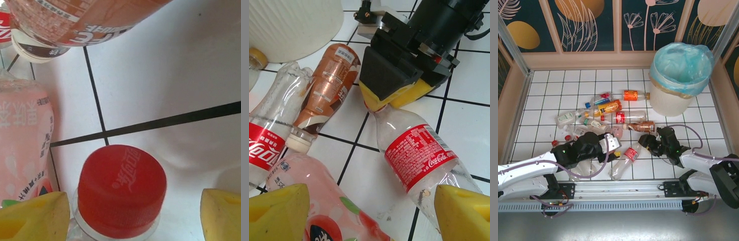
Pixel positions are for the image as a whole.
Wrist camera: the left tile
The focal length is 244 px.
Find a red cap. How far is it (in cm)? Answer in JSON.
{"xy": [121, 188], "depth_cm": 7.3}
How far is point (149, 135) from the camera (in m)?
0.117
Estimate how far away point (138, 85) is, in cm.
11.7
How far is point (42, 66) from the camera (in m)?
0.208
